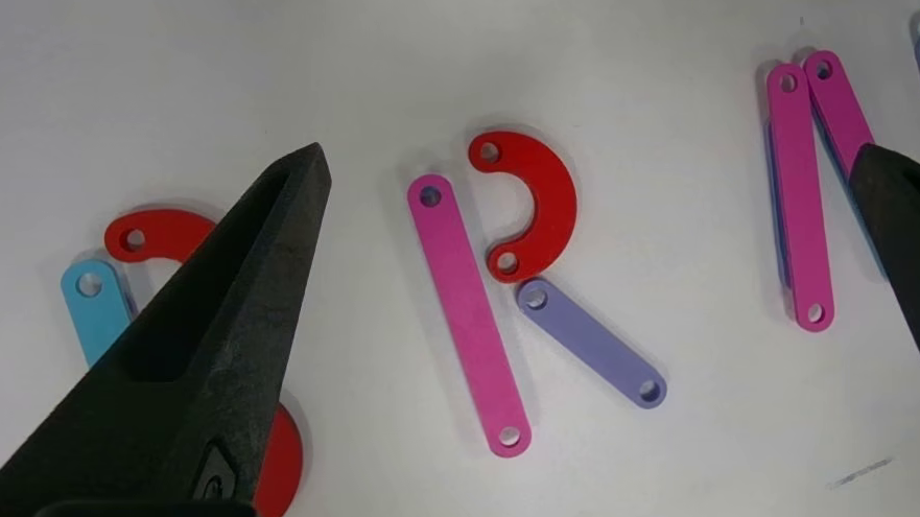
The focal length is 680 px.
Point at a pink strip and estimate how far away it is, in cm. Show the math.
Pixel: (430, 196)
Edge pixels: (424, 177), (514, 456)
Span in pixels = sqrt((514 - 424)^2 + (456 - 177)^2) = 293 px
Actual span: about 13.0 cm
Depth = focal length * actual span / span in pixels = 680 * 13.0 / 293 = 30.2 cm
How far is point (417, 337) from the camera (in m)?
0.303
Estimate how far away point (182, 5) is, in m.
0.283
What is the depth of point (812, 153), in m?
0.324
